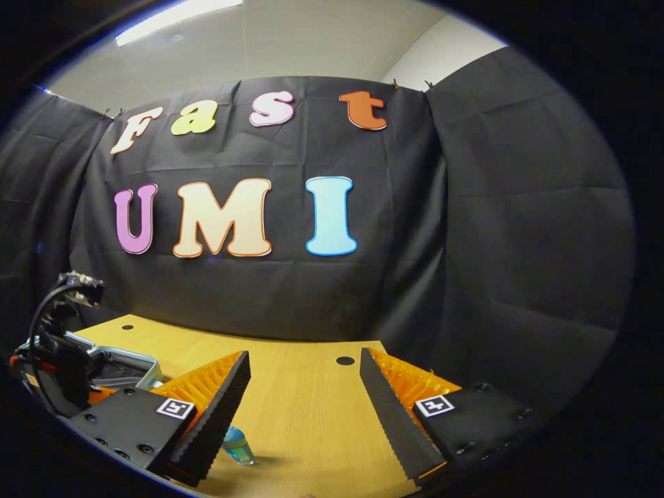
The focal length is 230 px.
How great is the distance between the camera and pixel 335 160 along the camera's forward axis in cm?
79.2

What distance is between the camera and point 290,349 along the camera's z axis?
26.68 inches

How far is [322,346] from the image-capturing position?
28.53 inches

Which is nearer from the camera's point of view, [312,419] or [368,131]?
[312,419]

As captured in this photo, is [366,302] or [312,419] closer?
[312,419]

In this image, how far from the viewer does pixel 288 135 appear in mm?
781

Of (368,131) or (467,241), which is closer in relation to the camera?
(467,241)

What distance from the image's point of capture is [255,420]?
317 millimetres

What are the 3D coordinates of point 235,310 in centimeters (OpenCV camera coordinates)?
(-34.1, 25.2, 71.6)

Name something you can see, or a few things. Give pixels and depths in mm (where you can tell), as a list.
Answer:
- table (307,407): 394 mm
- open suitcase (130,360)

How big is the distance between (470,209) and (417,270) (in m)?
0.329

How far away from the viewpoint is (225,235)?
0.720m

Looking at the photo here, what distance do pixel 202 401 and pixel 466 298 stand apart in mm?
833

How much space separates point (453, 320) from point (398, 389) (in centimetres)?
79.7

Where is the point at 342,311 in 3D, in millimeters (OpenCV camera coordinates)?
(40, 253, 771)

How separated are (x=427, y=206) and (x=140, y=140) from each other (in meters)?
1.384

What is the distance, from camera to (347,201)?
78.1 cm

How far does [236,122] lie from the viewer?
2.495 feet
